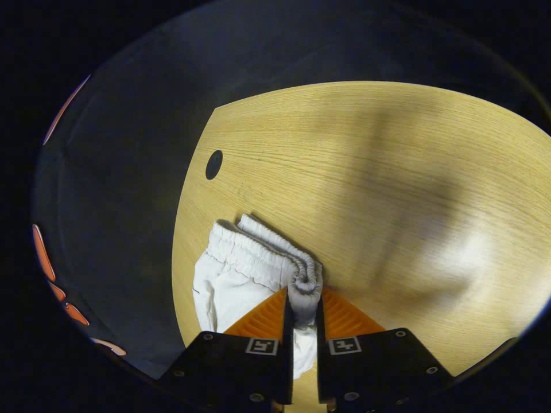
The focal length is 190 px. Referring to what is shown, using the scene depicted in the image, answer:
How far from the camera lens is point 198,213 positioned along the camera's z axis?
30.5 centimetres

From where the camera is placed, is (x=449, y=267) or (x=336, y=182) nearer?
(x=449, y=267)

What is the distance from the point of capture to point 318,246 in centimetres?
13.9

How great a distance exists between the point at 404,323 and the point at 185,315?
1.602 feet

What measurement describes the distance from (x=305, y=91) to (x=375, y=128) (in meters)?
0.118

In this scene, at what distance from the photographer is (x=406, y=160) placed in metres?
0.100

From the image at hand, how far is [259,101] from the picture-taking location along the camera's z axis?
24.5 centimetres

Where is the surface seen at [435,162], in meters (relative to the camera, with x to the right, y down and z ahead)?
(0.105, -0.036, 0.084)

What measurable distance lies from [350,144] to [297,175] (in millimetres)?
58

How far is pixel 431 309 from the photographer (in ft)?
0.221

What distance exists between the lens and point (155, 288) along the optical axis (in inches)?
16.16

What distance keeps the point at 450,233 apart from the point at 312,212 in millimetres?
107

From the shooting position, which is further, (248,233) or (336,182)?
(248,233)

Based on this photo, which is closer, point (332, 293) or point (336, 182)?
point (332, 293)

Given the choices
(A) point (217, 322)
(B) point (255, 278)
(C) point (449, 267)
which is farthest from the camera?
(A) point (217, 322)

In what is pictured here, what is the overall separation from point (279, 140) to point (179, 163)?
30.4cm

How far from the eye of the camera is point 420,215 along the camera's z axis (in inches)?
3.52

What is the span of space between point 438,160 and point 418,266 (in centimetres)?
8.2

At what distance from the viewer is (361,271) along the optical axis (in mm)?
111

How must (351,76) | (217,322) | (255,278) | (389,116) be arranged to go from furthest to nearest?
(351,76) → (217,322) → (255,278) → (389,116)

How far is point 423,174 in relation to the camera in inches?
3.57

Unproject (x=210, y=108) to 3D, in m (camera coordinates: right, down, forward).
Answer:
(-0.170, -0.274, 0.374)

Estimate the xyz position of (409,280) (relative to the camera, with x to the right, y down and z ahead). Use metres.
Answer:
(0.085, 0.055, 0.086)
